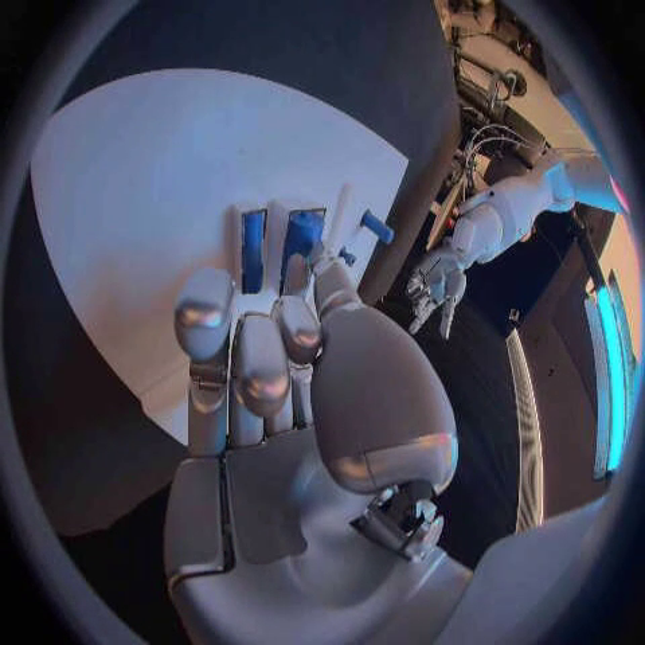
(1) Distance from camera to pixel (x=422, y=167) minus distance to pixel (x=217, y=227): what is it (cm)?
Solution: Approximately 19.6 cm.
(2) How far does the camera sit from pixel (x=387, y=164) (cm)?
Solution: Approximately 20.3 cm.
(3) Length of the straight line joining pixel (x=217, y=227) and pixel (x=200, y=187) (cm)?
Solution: Approximately 2.5 cm.
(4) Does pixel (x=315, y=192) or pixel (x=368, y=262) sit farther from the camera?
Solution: Pixel (x=368, y=262).
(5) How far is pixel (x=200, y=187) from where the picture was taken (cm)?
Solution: Approximately 8.0 cm.
